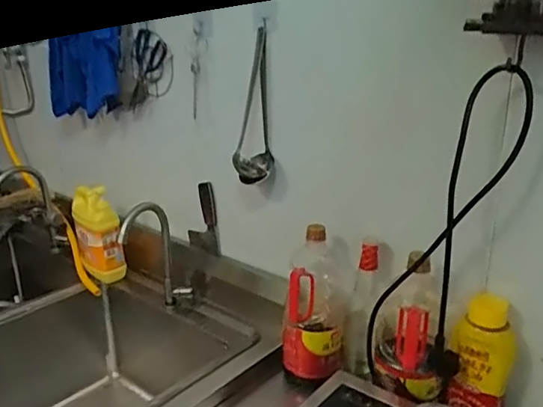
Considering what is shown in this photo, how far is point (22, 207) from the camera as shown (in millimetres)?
1711

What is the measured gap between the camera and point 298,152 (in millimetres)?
1093

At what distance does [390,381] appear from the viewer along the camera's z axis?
86.4 cm

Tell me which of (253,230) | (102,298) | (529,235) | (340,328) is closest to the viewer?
(529,235)

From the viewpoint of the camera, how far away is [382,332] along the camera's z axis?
930mm

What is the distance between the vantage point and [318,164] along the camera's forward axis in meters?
1.13

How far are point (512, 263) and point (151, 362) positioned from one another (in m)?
0.98

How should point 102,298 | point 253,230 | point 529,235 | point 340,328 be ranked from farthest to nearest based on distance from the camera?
1. point 102,298
2. point 253,230
3. point 340,328
4. point 529,235

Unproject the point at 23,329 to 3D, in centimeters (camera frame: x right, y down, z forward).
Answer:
(-60.0, 30.5, 131.1)

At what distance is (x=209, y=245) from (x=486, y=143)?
741 millimetres

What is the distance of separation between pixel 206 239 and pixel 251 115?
1.282 feet

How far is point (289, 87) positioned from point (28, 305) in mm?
809

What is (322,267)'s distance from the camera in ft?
3.45

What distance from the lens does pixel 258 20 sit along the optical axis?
1.01 meters

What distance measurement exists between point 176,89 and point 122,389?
31.92 inches

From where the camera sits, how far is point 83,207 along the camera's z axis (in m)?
1.45

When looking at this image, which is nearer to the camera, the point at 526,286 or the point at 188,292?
the point at 526,286

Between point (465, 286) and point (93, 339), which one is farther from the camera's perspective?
point (93, 339)

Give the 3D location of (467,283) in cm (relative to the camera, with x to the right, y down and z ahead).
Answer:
(31.7, 12.9, 87.5)

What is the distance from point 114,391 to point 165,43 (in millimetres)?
904

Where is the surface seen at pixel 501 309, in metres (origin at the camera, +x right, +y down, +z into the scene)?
(0.343, 0.158, 0.809)

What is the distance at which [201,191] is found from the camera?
1296mm

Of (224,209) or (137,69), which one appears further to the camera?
(137,69)
